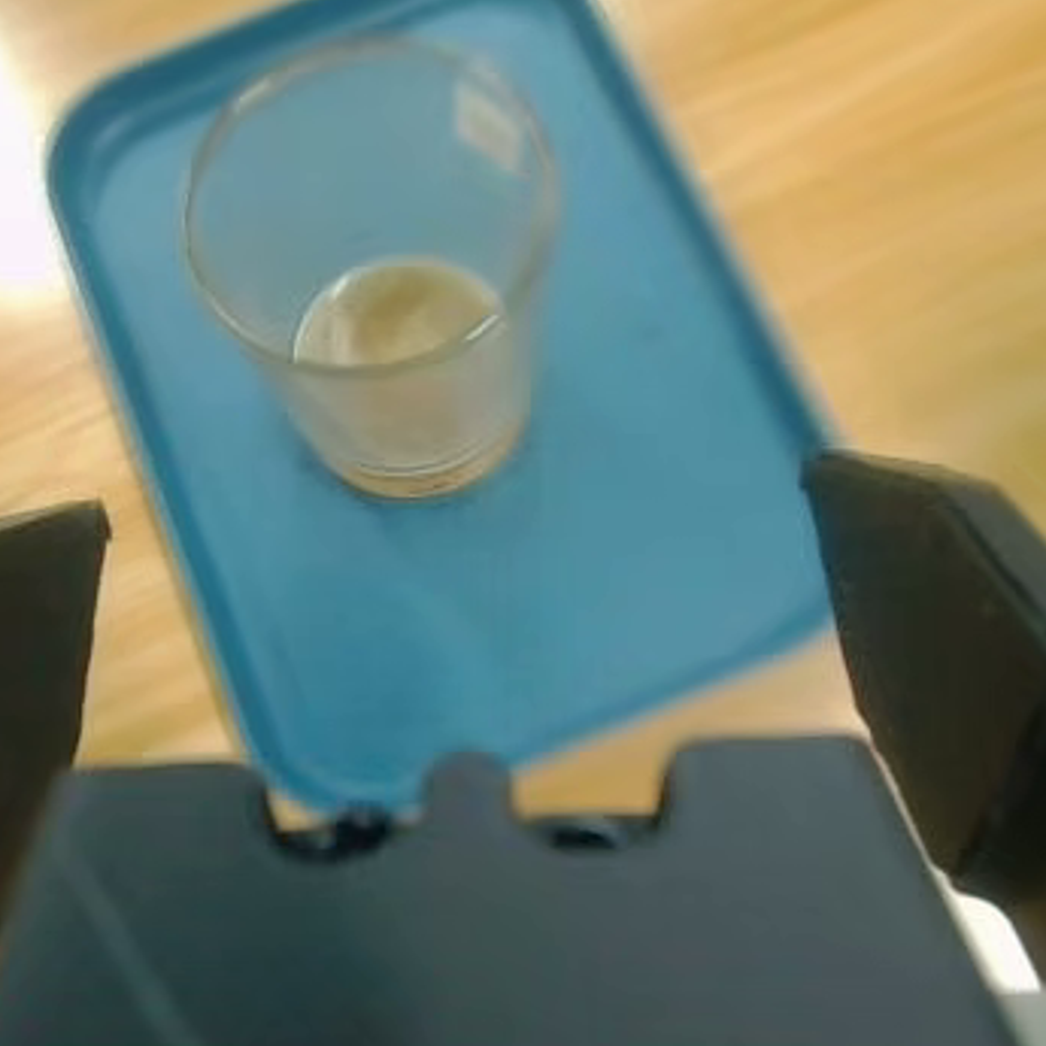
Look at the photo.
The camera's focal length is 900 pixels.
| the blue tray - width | 171 millimetres |
